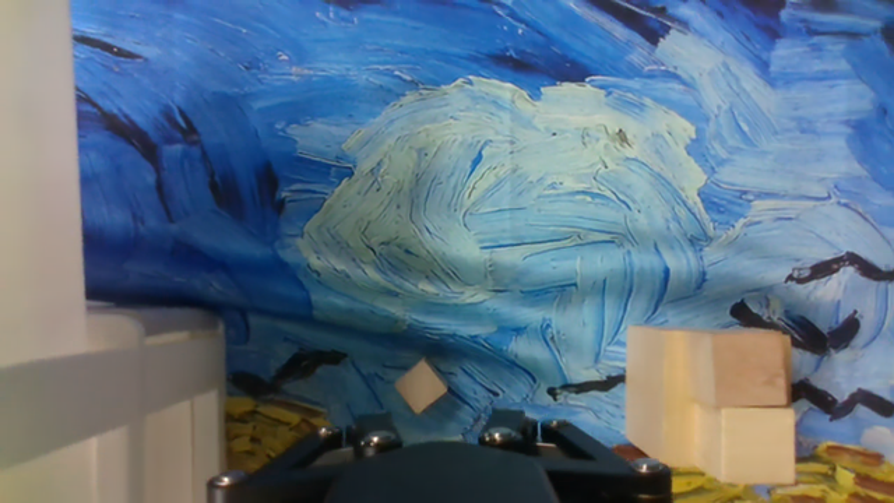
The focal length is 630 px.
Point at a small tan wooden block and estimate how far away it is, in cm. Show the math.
Position in the image: (421, 384)
Edge pixels: (405, 398), (436, 374)
Apparent size = √((436 - 405)² + (398 - 374)²) = 39 px
True size ≈ 2.1 cm
Distance = focal length × true size / apparent size = 630 × 2.1 / 39 = 33.9 cm
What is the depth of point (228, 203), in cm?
34.4
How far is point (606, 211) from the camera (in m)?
0.35
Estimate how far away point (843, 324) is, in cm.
34.6
